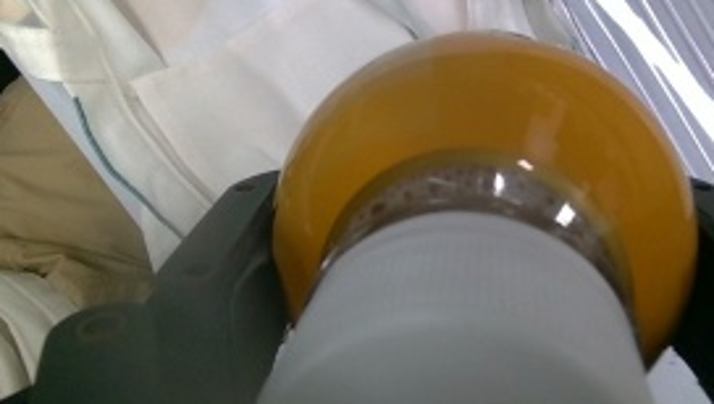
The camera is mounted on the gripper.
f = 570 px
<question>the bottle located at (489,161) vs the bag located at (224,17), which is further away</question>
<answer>bag</answer>
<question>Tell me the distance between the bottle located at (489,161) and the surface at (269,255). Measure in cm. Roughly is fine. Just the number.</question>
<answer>4</answer>
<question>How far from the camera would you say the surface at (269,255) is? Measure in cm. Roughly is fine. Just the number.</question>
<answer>9</answer>
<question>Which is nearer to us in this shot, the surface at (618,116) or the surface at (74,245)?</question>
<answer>surface at (618,116)</answer>
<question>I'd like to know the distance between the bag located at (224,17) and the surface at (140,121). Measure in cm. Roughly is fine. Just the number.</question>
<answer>8</answer>
